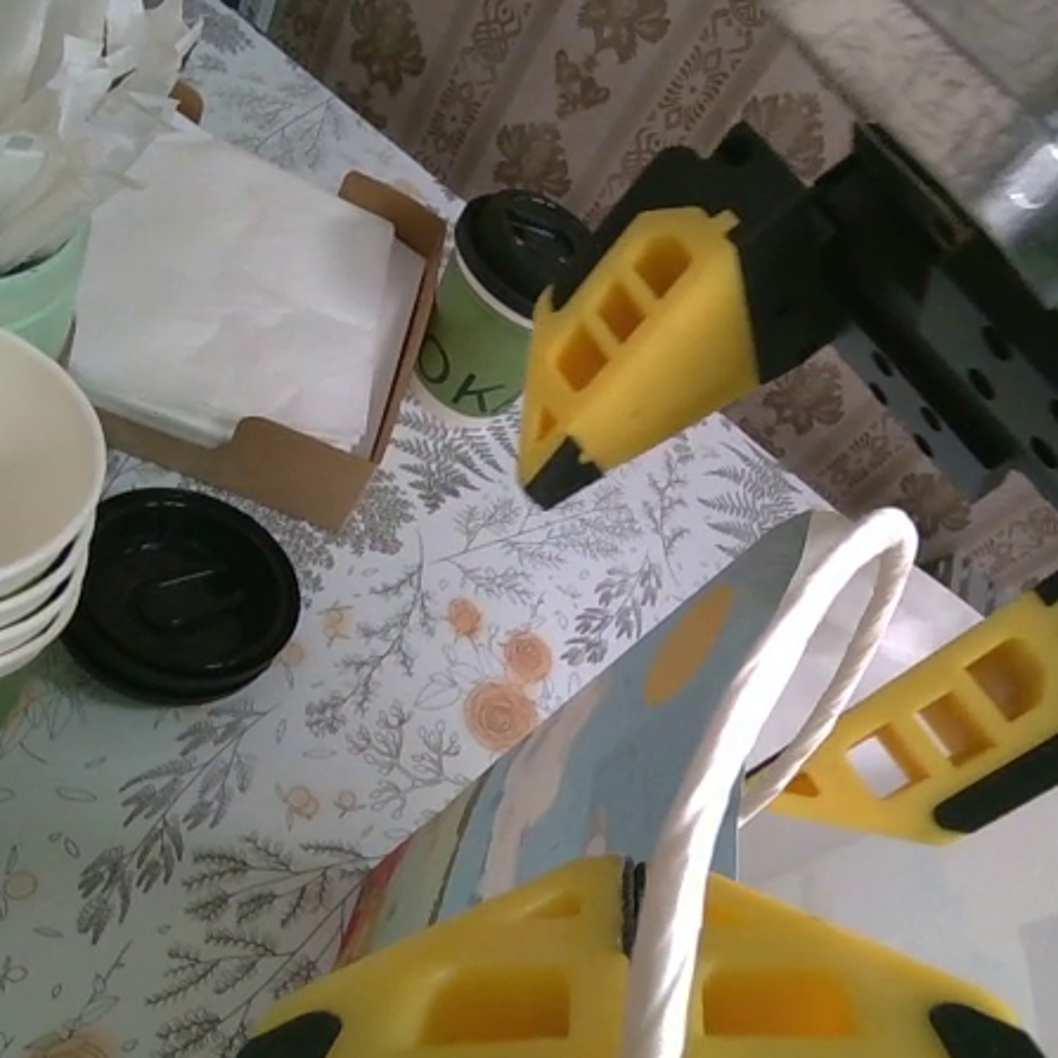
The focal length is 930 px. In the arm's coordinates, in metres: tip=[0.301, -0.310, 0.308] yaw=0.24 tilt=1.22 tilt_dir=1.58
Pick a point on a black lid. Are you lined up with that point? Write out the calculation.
Black lid: at (190, 590)
Where the gripper would land if lowered vertically: below the picture
Error right in the picture: about -0.052 m
Error up in the picture: about 0.205 m
Picture right, in the arm's axes = (cos(yaw), sin(yaw)) = (cos(0.24), sin(0.24)) = (0.971, 0.238)
Picture up, in the arm's axes = (-sin(yaw), cos(yaw)) = (-0.238, 0.971)
Move = error right * picture right + error up * picture up = -0.052 * (0.971, 0.238) + 0.205 * (-0.238, 0.971) = (-0.099, 0.187) m
Goal = tip + move = (0.301, -0.310) + (-0.099, 0.187) = (0.202, -0.123) m
Length of the move = sqrt((-0.099)^2 + 0.187^2) = 0.212 m
Lined up (within 0.02 m)? 0.212 >= 0.02, so no
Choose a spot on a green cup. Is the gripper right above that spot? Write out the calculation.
Green cup: at (517, 237)
Where the gripper would land if lowered vertically: below the picture
Error right in the picture: about 0.033 m
Error up in the picture: about 0.392 m
Picture right, in the arm's axes = (cos(yaw), sin(yaw)) = (cos(0.24), sin(0.24)) = (0.971, 0.238)
Picture up, in the arm's axes = (-sin(yaw), cos(yaw)) = (-0.238, 0.971)
Move = error right * picture right + error up * picture up = 0.033 * (0.971, 0.238) + 0.392 * (-0.238, 0.971) = (-0.061, 0.388) m
Goal = tip + move = (0.301, -0.310) + (-0.061, 0.388) = (0.240, 0.078) m
Length of the move = sqrt((-0.061)^2 + 0.388^2) = 0.393 m
Lined up (within 0.02 m)? 0.393 >= 0.02, so no
